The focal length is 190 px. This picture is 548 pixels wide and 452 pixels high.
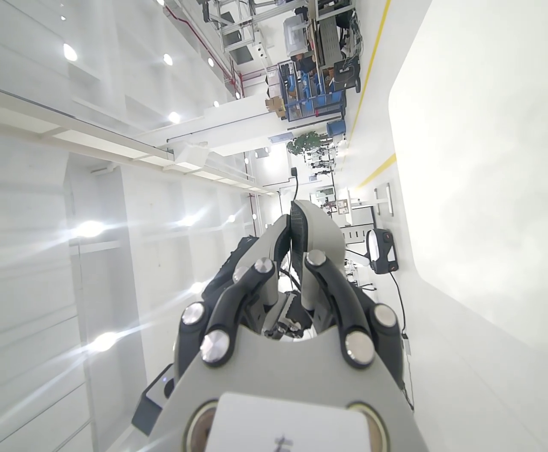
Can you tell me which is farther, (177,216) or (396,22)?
(177,216)

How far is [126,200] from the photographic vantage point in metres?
3.893

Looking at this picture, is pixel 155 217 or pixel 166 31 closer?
pixel 155 217

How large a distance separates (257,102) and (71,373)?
6202 mm

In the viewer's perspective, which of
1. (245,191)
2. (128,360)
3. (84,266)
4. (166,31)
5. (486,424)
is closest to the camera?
(486,424)

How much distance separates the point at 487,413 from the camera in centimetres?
134.9

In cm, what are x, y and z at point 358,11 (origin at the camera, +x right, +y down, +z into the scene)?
(103.3, -302.6, 289.1)

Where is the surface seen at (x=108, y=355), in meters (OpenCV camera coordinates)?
(-3.155, 2.502, 3.296)

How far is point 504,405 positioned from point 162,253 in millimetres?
5308

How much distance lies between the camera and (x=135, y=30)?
4210mm

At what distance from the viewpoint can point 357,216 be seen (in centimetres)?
368.1

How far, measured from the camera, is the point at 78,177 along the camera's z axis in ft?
11.254

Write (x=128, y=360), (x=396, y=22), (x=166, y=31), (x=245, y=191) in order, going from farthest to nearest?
(x=245, y=191), (x=166, y=31), (x=128, y=360), (x=396, y=22)

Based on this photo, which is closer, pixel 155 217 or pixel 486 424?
pixel 486 424

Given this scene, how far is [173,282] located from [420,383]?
192.81 inches

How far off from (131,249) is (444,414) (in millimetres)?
5329

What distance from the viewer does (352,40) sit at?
3.104m

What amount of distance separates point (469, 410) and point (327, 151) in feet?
19.302

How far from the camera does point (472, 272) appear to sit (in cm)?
35.4

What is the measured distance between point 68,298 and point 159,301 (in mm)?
1390

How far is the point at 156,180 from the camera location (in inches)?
179.26

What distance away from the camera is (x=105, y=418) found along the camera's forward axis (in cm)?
310.3

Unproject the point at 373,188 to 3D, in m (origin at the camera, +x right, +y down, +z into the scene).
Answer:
(1.491, -0.416, 3.391)
